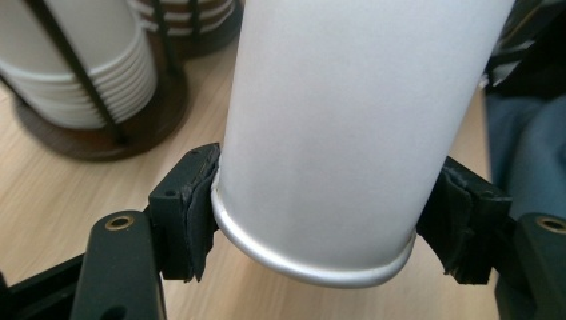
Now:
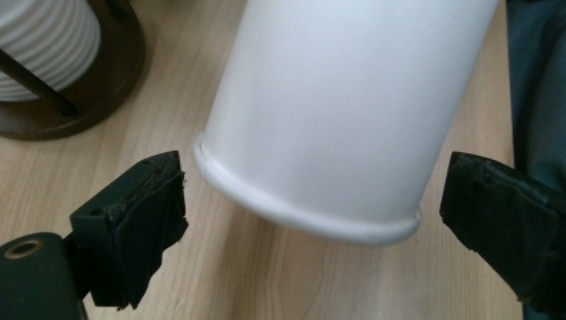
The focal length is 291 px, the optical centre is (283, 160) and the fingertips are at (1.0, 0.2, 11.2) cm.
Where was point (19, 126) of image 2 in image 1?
[77, 147]
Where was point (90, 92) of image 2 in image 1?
[139, 128]
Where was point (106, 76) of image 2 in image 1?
[154, 118]
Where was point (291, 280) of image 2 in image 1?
[291, 314]
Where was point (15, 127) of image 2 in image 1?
[74, 148]
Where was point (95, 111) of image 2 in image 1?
[138, 145]
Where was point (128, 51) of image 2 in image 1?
[175, 100]
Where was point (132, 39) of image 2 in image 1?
[180, 91]
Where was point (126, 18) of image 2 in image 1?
[176, 75]
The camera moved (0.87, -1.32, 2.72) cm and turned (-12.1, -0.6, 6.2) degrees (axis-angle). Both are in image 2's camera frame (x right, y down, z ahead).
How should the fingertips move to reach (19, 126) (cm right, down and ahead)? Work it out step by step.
Same point in image 1: (77, 147)
Lens distortion: small
Corrected for the turn = (77, 147) rotated by (12.1, 0.6, -6.2) degrees = (73, 107)
Parallax in x = 73 - 19 = 54 px
Pixels from centre = 73 - 283 = -210 px
Depth = (focal length × move right - pixels from centre × move ahead) / parallax = (291 × 0.87 - (-210) × 2.72) / 54 = (253.17 - (-571.2)) / 54 = 824.37 / 54 = 15.3 cm
Right of the camera = (x - centre x) × depth / focal length = (19 - 283) × 15.3 / 291 = -13.9 cm
Down from the camera = (y - centre y) × depth / focal length = (126 - 160) × 15.3 / 291 = -1.8 cm
Offset = (right, down, depth) - fingertips = (-13.9, -1.8, 15.3) - (1.0, 0.2, 11.2) = (-14.9, -2.0, 4.1) cm
Between the fingers? no
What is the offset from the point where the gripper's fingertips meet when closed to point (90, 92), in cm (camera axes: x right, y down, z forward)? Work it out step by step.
Same point in image 1: (139, 128)
Lens distortion: small
Corrected for the turn = (139, 128) rotated by (12.1, 0.6, -6.2) degrees = (131, 80)
Parallax in x = 131 - 90 = 41 px
Pixels from centre = 131 - 283 = -152 px
Depth = (focal length × move right - pixels from centre × move ahead) / parallax = (291 × 0.87 - (-152) × 2.72) / 41 = (253.17 - (-413.44)) / 41 = 666.61 / 41 = 16.3 cm
Right of the camera ≈ -11.0 cm
Down from the camera ≈ -3.8 cm
Offset = (right, down, depth) - fingertips = (-11.0, -3.8, 16.3) - (1.0, 0.2, 11.2) = (-12.0, -4.0, 5.1) cm
Between the fingers? no
